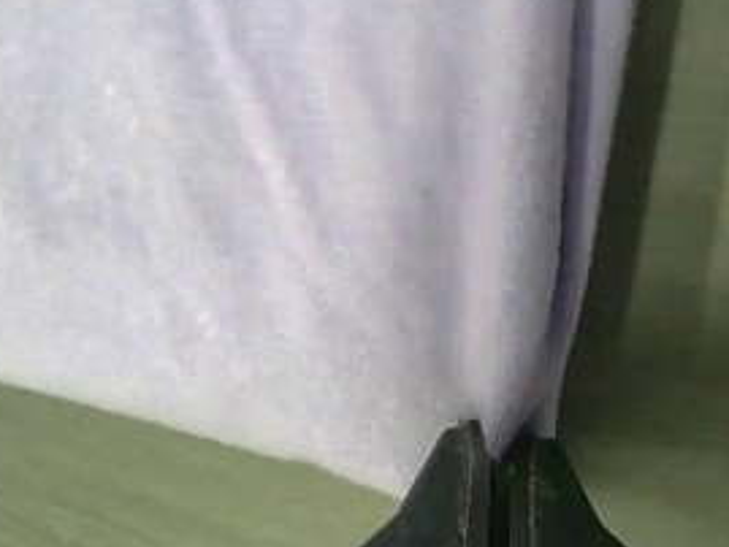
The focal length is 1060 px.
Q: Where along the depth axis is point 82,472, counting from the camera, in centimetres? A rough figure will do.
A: about 24 cm
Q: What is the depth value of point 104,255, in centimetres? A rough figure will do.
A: about 19 cm
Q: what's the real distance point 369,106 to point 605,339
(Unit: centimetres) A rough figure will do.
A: about 5 cm
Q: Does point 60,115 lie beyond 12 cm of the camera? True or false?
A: true
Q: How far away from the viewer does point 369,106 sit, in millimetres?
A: about 145 mm
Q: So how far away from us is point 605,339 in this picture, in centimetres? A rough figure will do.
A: about 14 cm
